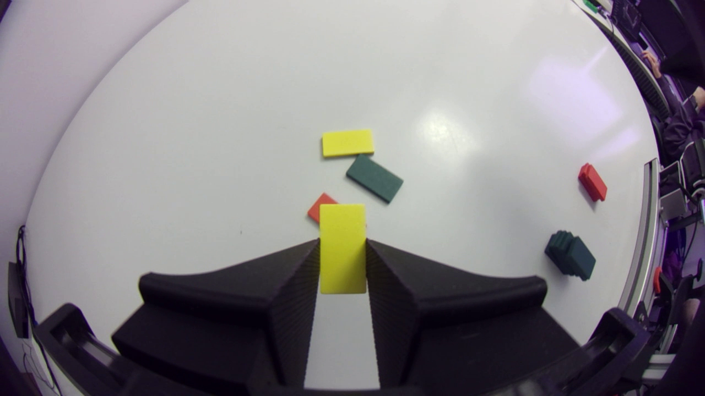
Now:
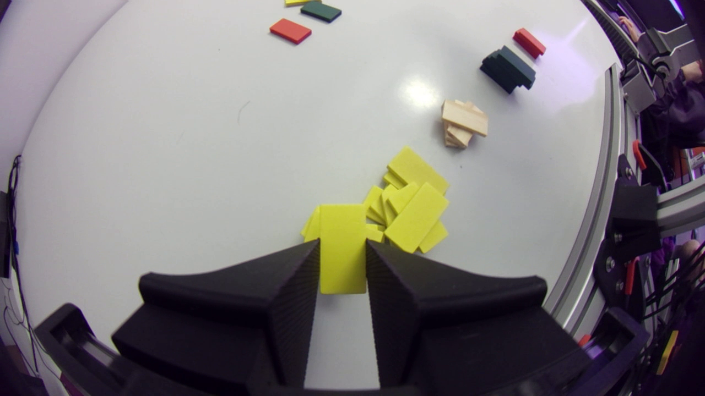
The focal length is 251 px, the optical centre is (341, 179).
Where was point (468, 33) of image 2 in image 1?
[540, 192]
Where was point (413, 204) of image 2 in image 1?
out of view
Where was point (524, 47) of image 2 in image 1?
[586, 189]
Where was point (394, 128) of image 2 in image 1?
hidden
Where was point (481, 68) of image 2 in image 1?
[546, 252]
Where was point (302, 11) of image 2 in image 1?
[348, 175]
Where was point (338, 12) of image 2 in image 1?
[399, 184]
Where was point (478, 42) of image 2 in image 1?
[548, 205]
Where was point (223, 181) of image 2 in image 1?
out of view
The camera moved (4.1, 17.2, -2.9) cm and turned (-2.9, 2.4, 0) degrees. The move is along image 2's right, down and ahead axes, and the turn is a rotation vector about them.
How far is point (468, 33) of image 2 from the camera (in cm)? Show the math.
In image 1: (540, 192)
Lens distortion: too large to triangulate
Depth ≈ 22.5 cm
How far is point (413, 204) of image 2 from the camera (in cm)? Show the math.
In image 1: out of view, so can't triangulate
Depth ≈ 14.7 cm
